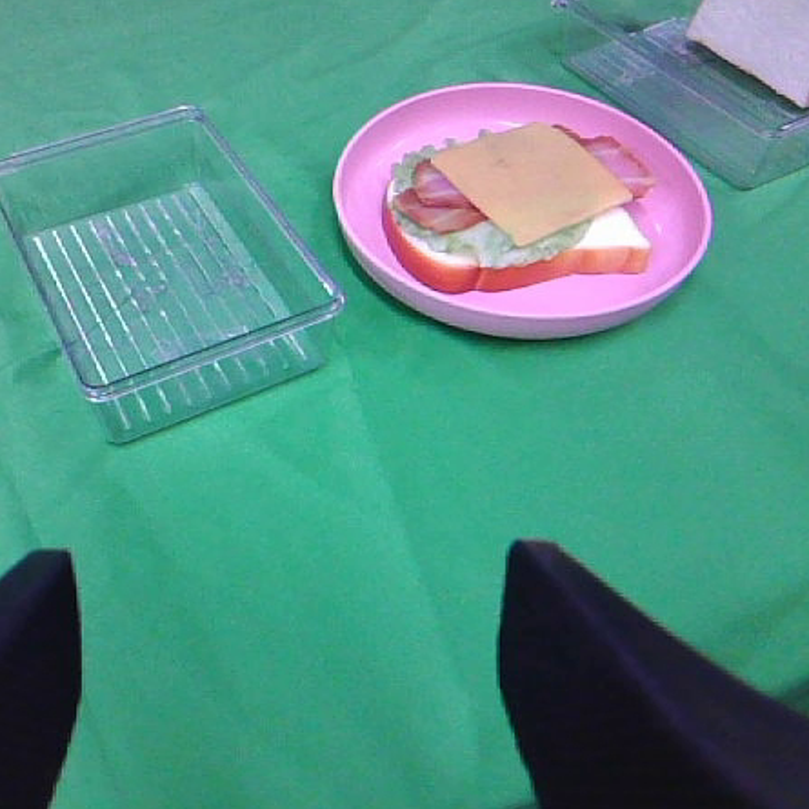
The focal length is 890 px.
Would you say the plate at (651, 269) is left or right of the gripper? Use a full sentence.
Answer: To reach the plate at (651, 269), the hand has to go right.
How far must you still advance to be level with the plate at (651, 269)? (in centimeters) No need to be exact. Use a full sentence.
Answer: To be level with the plate at (651, 269), the gripper must still advance 38 centimeters.
